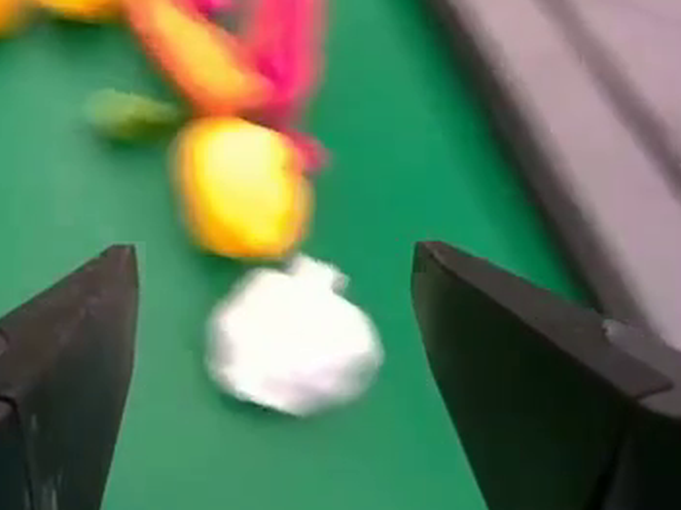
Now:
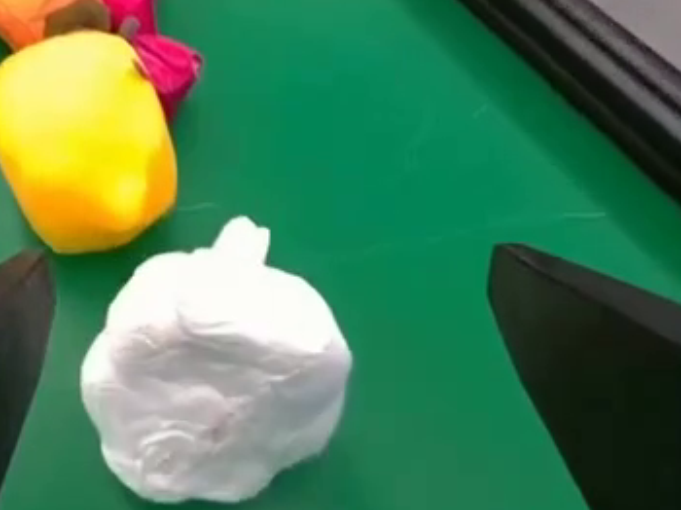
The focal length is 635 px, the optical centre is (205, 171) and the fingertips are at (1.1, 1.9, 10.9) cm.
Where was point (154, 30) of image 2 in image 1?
[299, 124]
